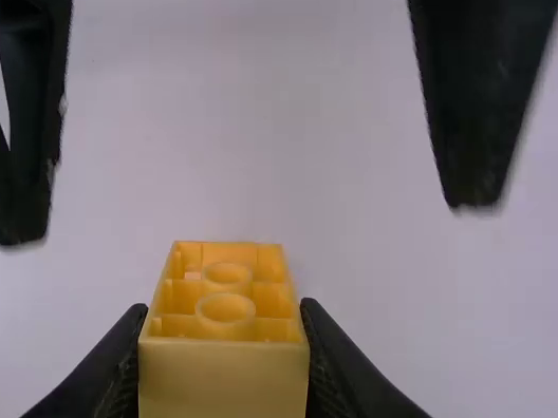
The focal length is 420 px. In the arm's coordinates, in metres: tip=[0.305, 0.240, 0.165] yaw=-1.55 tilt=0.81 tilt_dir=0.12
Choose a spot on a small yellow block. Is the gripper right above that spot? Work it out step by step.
Small yellow block: pixel (224, 378)
Where the gripper would land: (225, 324)
Gap right in the picture ≈ 0.002 m
Gap up in the picture ≈ -0.009 m
Picture right, in the arm's axes = (cos(yaw), sin(yaw)) = (cos(-1.55), sin(-1.55)) = (0.021, -1.000)
Picture up, in the arm's axes = (-sin(yaw), cos(yaw)) = (1.000, 0.021)
Move = gap right × picture right + gap up × picture up = 0.002 × (0.021, -1.000) + (-0.009) × (1.000, 0.021) = (-0.009, -0.002) m
Target = tip + move = (0.305, 0.240) + (-0.009, -0.002) = (0.296, 0.238) m
Distance to move = √((-0.009)² + (-0.002)²) = 0.009 m
Lined up (within 0.02 m)? 0.009 < 0.02, so yes
